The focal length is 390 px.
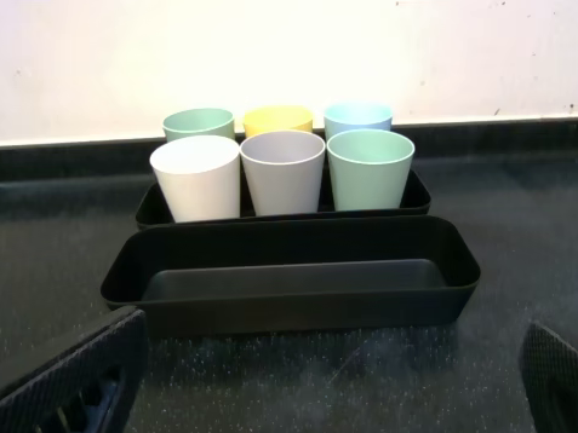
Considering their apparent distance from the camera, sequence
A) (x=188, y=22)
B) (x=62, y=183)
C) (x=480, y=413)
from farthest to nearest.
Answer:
(x=62, y=183), (x=188, y=22), (x=480, y=413)

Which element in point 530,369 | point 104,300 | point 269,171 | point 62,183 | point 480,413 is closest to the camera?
point 530,369

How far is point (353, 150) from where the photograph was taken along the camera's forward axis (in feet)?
1.210

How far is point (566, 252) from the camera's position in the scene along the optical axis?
0.347 m

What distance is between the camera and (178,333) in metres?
0.285

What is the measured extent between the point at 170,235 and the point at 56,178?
0.879 feet

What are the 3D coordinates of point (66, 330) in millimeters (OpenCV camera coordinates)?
(-166, 86, 302)

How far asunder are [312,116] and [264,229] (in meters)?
0.154

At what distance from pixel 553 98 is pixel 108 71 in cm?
55.0

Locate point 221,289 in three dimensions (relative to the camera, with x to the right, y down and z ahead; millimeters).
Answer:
(-56, 61, 331)

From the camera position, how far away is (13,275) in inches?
14.30

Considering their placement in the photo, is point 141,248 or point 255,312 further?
point 141,248

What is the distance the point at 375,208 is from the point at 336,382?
0.516ft

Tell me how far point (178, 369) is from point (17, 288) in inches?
7.15

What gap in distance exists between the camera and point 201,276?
346 mm

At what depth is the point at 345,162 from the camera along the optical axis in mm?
326

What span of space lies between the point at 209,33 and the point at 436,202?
1.034 ft

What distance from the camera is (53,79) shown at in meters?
0.460

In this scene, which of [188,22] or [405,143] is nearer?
[405,143]

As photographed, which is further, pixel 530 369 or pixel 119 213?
pixel 119 213

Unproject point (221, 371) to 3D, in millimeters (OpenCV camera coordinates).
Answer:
(-44, 103, 263)

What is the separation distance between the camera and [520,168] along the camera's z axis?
501 mm

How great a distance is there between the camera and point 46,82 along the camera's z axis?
46.3cm
